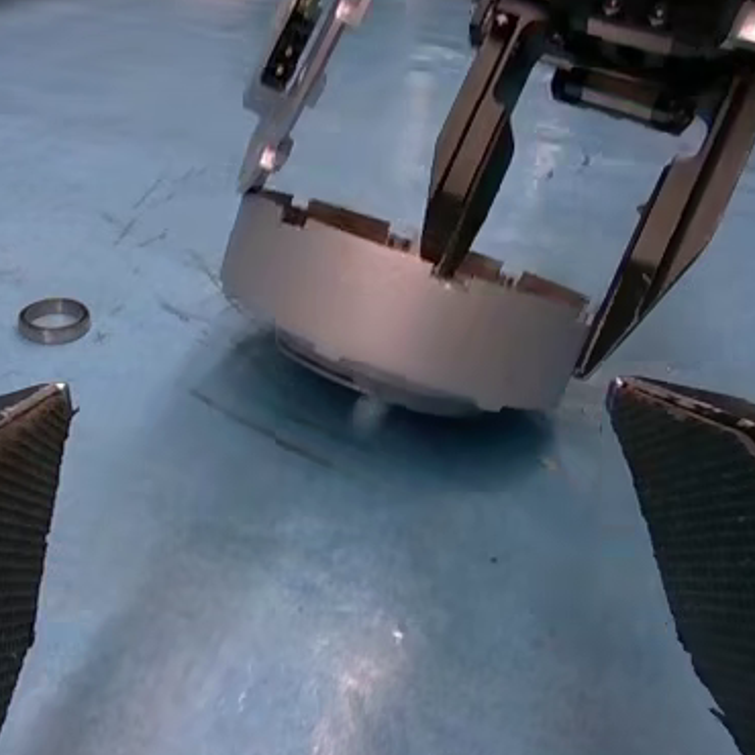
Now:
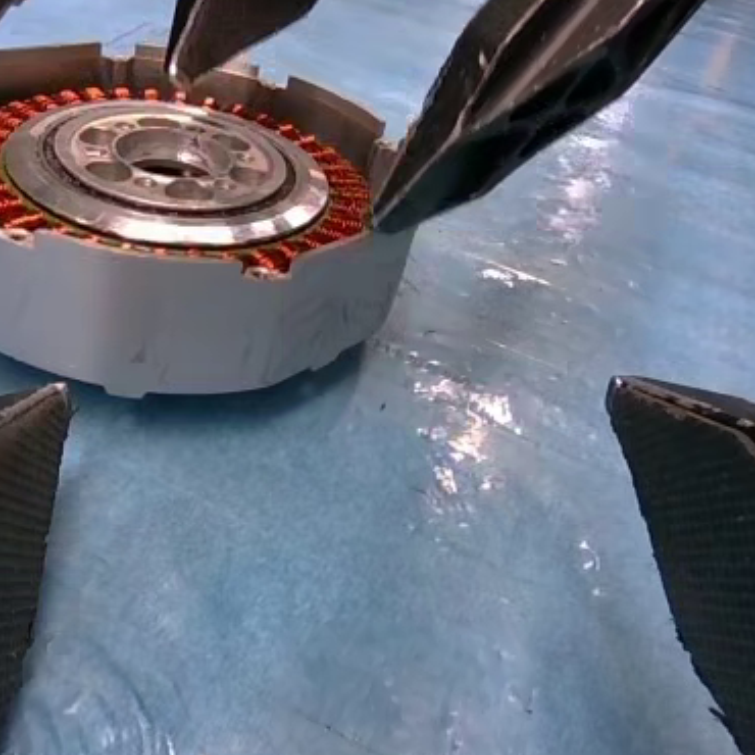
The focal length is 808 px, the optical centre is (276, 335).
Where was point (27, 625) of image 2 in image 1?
on the gripper
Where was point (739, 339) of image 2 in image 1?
out of view
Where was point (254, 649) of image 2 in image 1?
out of view
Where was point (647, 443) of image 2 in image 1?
on the gripper
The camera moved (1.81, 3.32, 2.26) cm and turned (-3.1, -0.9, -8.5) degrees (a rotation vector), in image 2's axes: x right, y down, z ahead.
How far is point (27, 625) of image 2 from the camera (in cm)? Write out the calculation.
Match in image 1: it moves with the camera, so can't triangulate
Depth by eye ≈ 9.1 cm
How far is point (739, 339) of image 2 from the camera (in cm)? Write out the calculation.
Match in image 1: out of view, so can't triangulate
Depth by eye ≈ 18.9 cm
